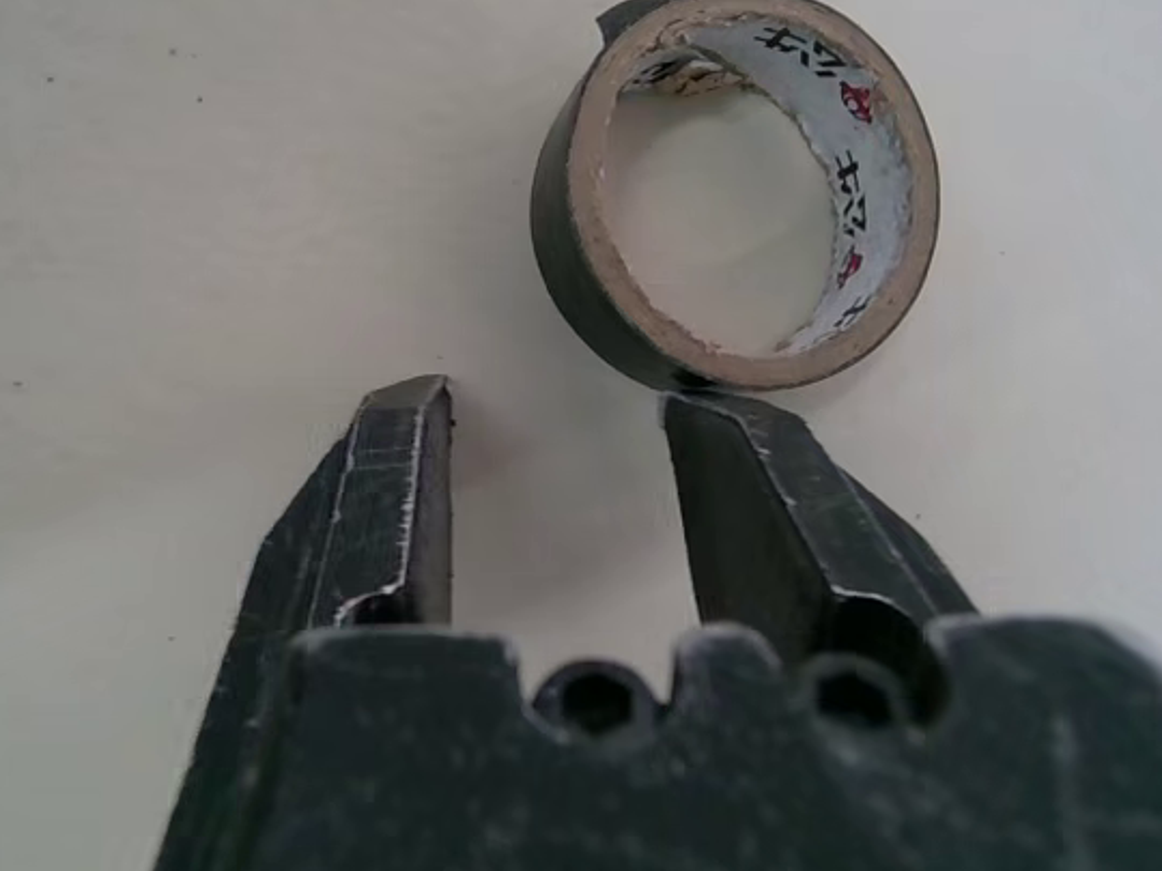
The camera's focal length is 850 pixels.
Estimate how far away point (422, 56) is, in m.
0.11
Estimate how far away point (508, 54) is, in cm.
11.5
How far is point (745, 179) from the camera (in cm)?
11.9
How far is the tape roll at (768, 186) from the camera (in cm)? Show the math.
True size ≈ 5.4 cm
Endpoints: (534, 186), (937, 186)
Size in the image = 937 - 534 = 403 px
Depth = focal length × true size / size in the image = 850 × 5.4 / 403 = 11.4 cm
